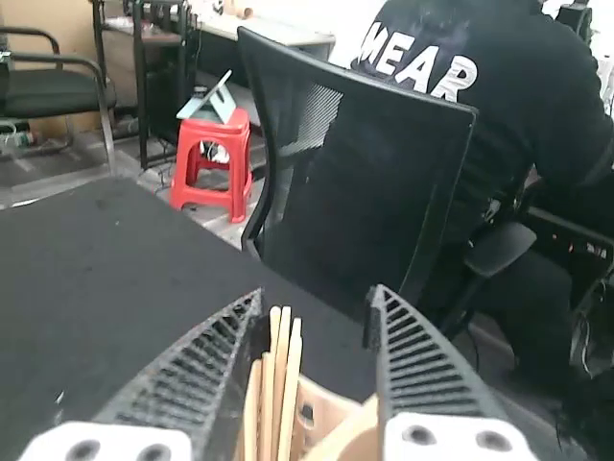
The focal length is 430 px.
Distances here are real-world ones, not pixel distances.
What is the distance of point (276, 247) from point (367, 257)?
196 mm

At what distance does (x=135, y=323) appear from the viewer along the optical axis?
41.1 centimetres

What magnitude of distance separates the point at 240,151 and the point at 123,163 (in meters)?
0.694

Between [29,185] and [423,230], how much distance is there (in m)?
1.770

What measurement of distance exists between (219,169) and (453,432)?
200.7 cm

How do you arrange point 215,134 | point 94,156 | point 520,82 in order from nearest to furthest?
point 520,82, point 215,134, point 94,156

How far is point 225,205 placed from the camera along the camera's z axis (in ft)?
5.735

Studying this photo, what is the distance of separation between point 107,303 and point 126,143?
1.953 metres

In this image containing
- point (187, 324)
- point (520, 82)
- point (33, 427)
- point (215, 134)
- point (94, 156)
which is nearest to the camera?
point (33, 427)

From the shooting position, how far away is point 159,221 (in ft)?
1.757

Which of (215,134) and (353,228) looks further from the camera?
(215,134)

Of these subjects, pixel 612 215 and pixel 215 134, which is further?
pixel 215 134

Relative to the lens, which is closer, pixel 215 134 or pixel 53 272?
pixel 53 272

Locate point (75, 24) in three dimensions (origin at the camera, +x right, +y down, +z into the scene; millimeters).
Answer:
(-1090, -964, 2104)

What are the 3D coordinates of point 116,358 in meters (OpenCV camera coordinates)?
(-0.160, 0.116, 0.379)

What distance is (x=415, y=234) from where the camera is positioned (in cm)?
62.9

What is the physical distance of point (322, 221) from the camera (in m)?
0.715

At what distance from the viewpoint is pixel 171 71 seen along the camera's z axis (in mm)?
2103

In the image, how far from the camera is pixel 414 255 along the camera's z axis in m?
0.640

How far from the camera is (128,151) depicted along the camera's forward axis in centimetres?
212.9

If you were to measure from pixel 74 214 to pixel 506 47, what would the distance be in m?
0.618

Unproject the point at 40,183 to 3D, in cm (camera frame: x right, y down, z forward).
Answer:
(-109.1, -17.1, 183.0)

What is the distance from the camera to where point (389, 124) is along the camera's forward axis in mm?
587
